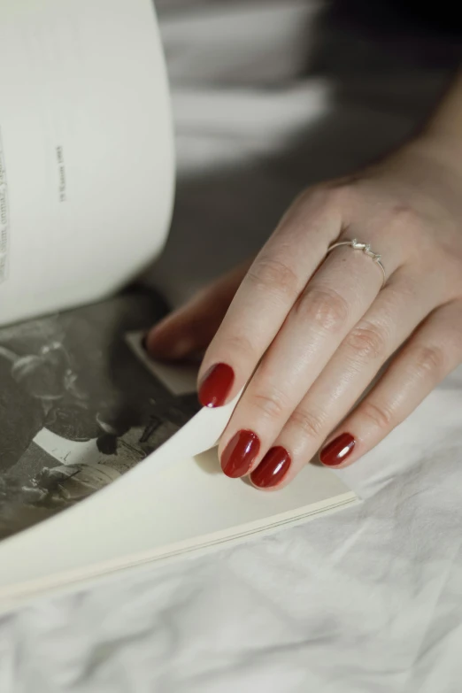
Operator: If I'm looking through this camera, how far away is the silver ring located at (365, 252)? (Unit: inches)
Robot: Looks like 14.0 inches.
